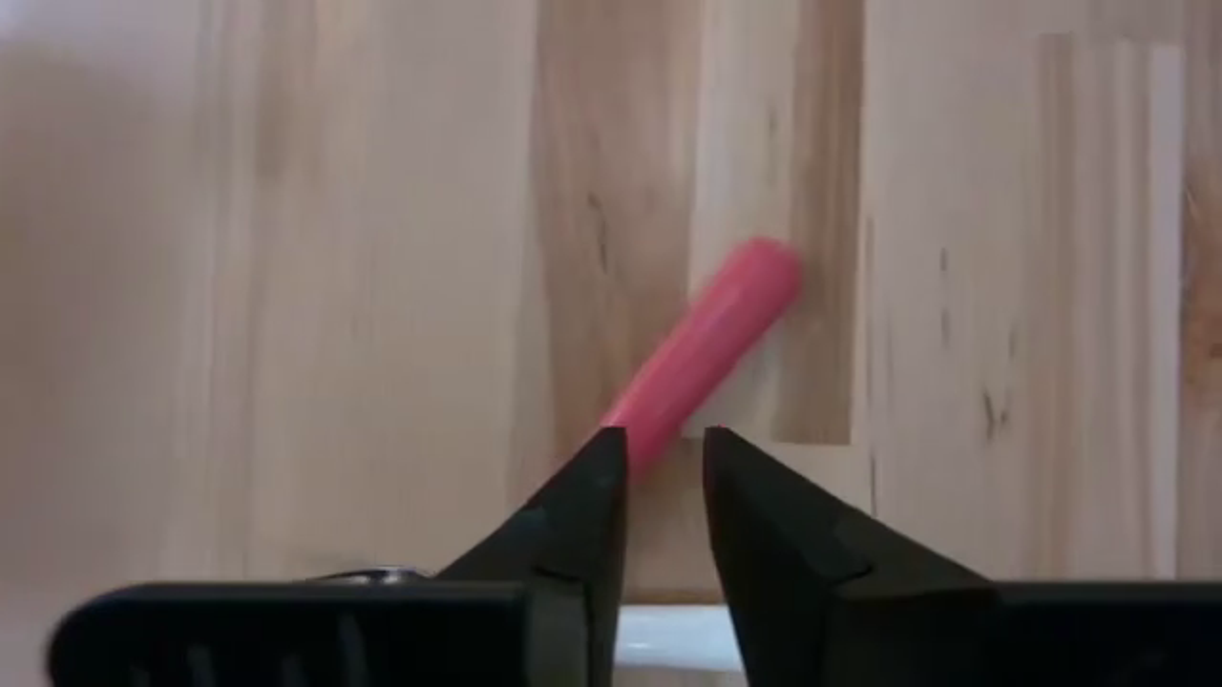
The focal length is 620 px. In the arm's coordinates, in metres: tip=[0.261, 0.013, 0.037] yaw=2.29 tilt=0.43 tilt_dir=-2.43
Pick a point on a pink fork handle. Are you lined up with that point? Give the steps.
Pink fork handle: at (697, 357)
Where the gripper would land: (657, 443)
Offset right in the picture ≈ 0.009 m
Offset up in the picture ≈ 0.021 m
Picture right, in the arm's axes = (cos(yaw), sin(yaw)) = (cos(2.29), sin(2.29)) = (-0.659, 0.752)
Picture up, in the arm's axes = (-sin(yaw), cos(yaw)) = (-0.752, -0.659)
Move = offset right × picture right + offset up × picture up = 0.009 × (-0.659, 0.752) + 0.021 × (-0.752, -0.659) = (-0.022, -0.007) m
Target = tip + move = (0.261, 0.013) + (-0.022, -0.007) = (0.239, 0.006) m
Length of the move = √((-0.022)² + (-0.007)²) = 0.023 m
Lined up (within 0.02 m)? 0.023 ≥ 0.02, so no
